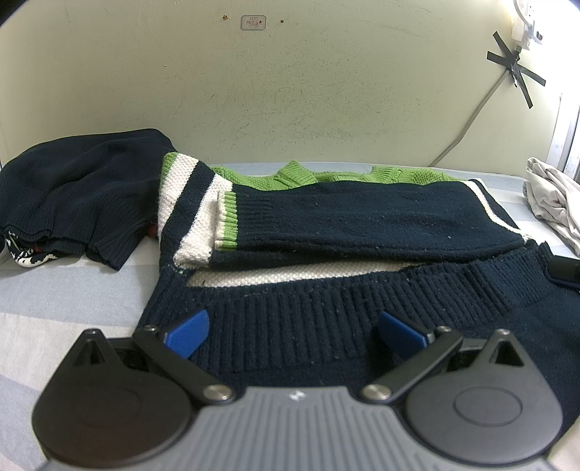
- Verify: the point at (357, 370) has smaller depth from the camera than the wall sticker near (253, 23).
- yes
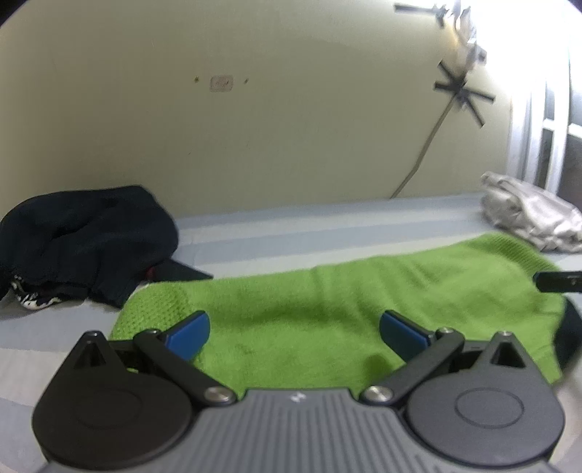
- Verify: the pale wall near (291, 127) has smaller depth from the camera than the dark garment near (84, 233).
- no
